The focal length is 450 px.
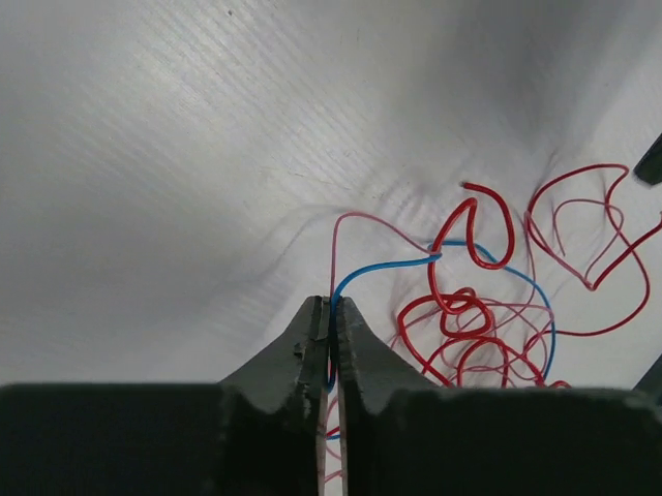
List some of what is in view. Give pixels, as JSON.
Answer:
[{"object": "blue cable", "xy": [381, 266]}]

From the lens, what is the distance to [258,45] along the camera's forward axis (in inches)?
5.47

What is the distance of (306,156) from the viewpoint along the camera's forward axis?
15.9cm

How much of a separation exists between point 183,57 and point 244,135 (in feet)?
0.095

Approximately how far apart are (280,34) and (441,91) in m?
0.066

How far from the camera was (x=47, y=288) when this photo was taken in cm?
13.9

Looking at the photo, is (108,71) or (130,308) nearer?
(108,71)

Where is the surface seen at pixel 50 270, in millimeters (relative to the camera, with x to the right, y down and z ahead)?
(-86, 7, 137)

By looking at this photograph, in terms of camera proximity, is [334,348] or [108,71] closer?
[334,348]

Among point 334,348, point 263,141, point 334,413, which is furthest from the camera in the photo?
point 263,141

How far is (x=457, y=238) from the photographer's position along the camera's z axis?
0.204 metres

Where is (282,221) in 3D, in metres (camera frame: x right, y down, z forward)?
(-0.017, -0.010, 0.164)

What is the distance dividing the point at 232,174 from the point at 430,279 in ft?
0.340

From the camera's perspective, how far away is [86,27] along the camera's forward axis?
12.0 cm

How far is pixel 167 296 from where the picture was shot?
0.156 meters

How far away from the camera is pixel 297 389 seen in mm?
72

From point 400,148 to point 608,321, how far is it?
0.211 metres

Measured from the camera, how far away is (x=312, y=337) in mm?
102
